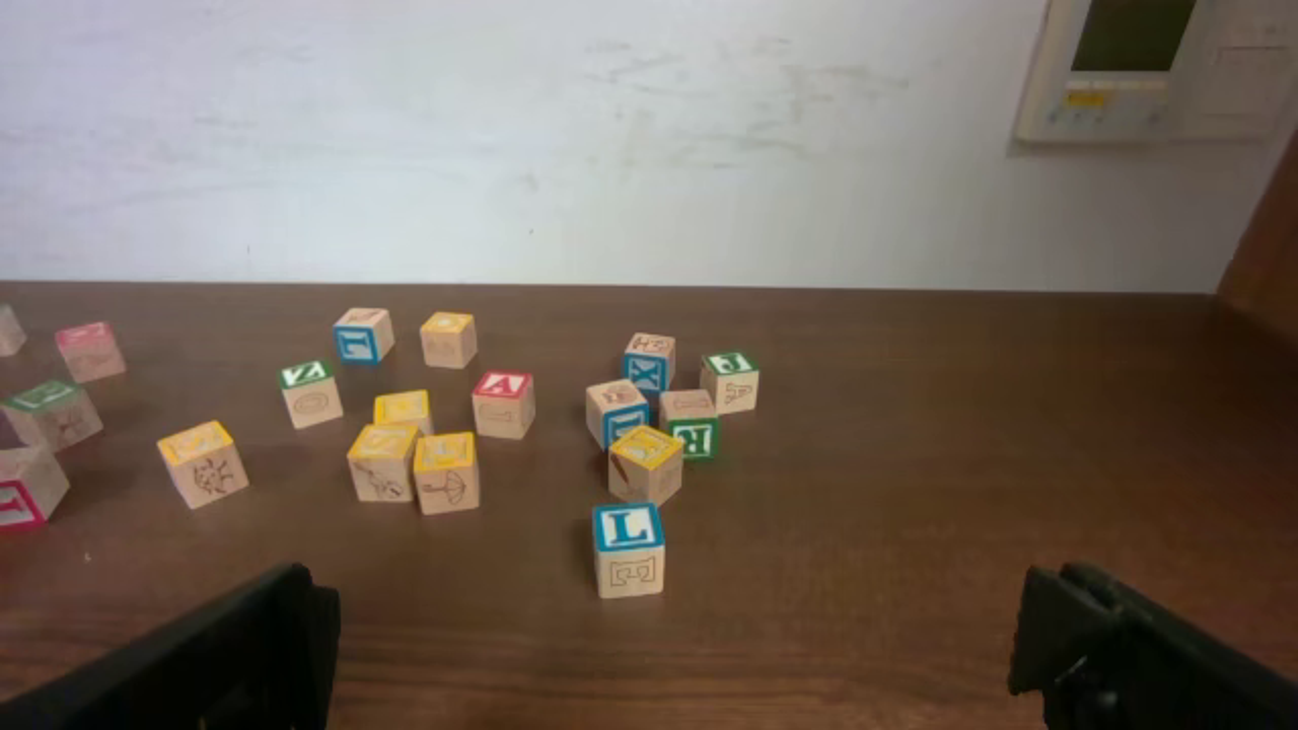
<question>Tell me the distance from the viewpoint to the block at pixel (629, 526). Answer in cm. Roughly is fine. Leave out the unit.</question>
<answer>30</answer>
<question>how wide would u say the block at pixel (629, 526) is
Answer in cm. Roughly is fine. Leave out the unit.</question>
<answer>3</answer>
